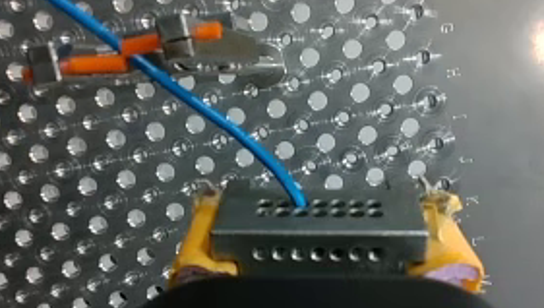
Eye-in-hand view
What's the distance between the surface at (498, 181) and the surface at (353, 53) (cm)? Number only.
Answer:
10.0
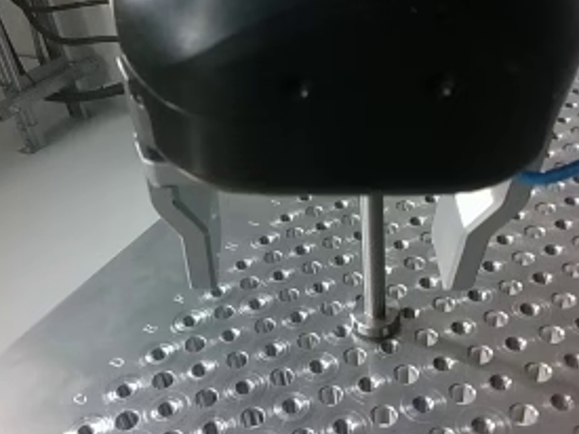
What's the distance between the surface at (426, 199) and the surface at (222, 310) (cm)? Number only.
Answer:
11.9
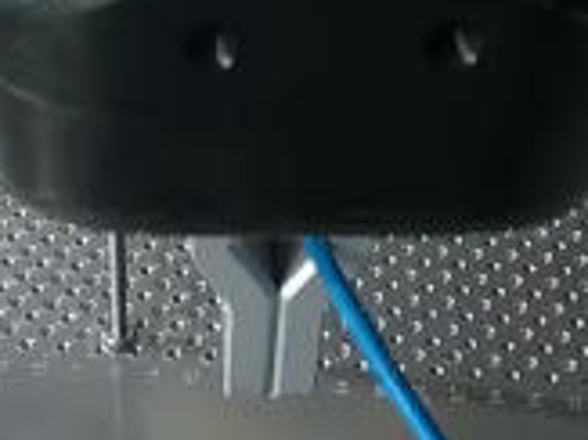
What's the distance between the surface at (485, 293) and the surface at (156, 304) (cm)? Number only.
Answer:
18.6
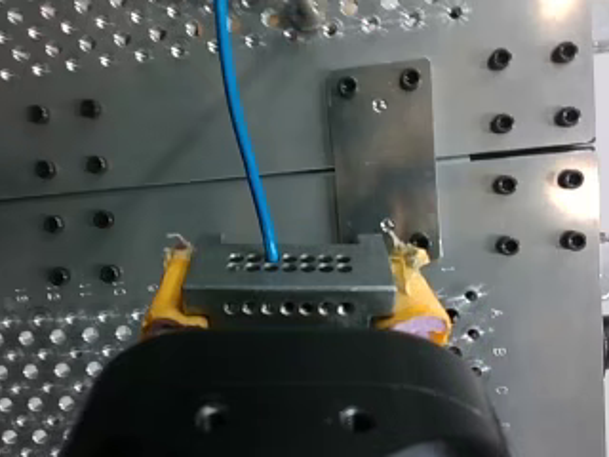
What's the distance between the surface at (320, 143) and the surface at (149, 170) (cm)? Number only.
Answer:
9.7
